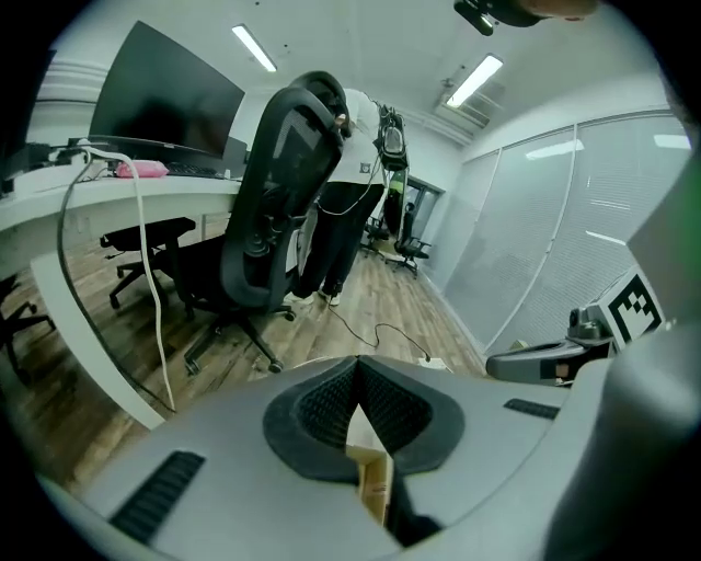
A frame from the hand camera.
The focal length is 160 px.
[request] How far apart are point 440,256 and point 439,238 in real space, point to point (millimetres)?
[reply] The direct distance between point 440,256 and point 439,238 works out to 442 millimetres.
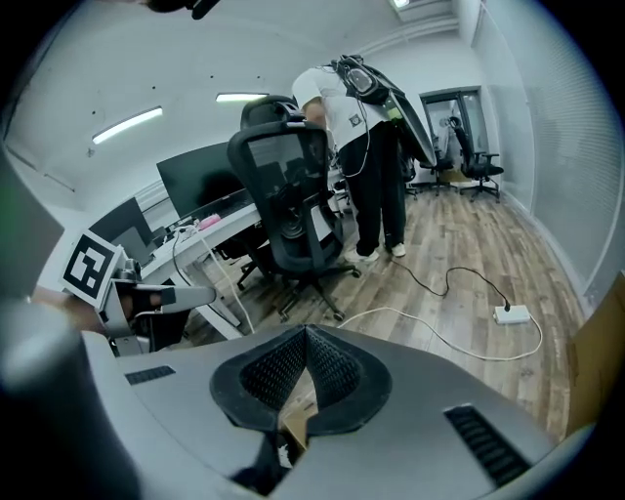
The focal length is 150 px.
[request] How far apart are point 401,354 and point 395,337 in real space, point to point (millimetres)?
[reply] The direct distance between point 401,354 and point 395,337 works out to 768 millimetres.
